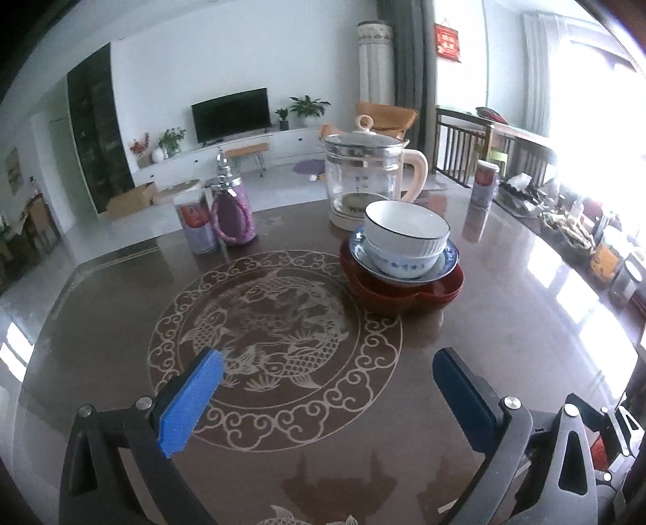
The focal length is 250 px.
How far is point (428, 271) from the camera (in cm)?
30.7
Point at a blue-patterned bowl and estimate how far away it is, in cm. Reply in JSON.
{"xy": [399, 265], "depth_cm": 29.7}
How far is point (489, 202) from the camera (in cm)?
56.6
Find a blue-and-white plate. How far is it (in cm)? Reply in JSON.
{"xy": [446, 263], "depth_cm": 31.0}
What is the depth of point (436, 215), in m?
0.326
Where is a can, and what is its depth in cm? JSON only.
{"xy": [196, 225], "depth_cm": 41.5}
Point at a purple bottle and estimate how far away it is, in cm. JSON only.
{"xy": [232, 210], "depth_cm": 41.8}
